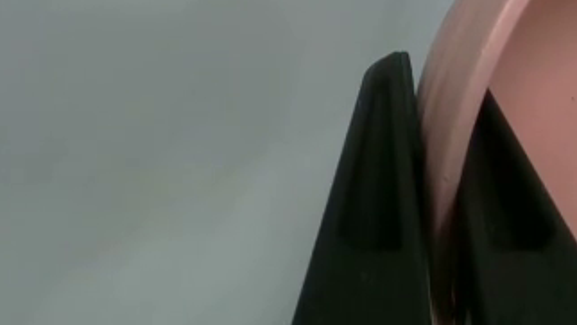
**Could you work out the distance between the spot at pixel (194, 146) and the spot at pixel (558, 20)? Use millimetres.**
116 millimetres

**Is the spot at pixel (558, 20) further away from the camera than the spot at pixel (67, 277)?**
No

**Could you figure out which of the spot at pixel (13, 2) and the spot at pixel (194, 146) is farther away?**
The spot at pixel (194, 146)

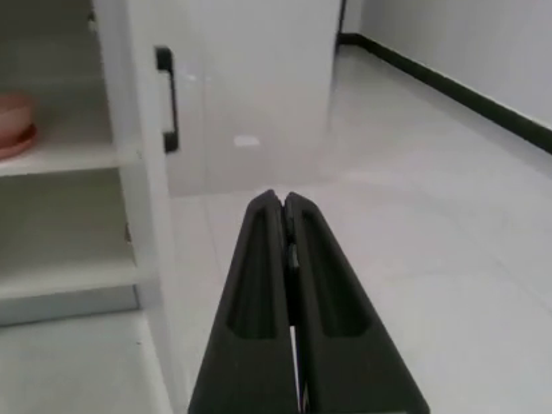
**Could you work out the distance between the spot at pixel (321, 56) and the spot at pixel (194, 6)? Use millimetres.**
404 millimetres

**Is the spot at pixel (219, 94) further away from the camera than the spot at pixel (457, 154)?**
No

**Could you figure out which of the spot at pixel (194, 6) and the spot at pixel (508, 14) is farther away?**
The spot at pixel (508, 14)

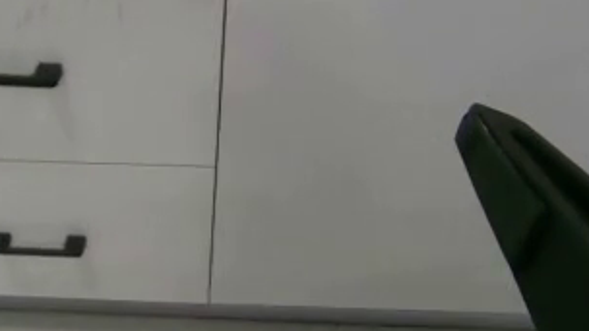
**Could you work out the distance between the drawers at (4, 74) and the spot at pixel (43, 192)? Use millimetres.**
137 millimetres

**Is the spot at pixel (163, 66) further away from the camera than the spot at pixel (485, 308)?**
No

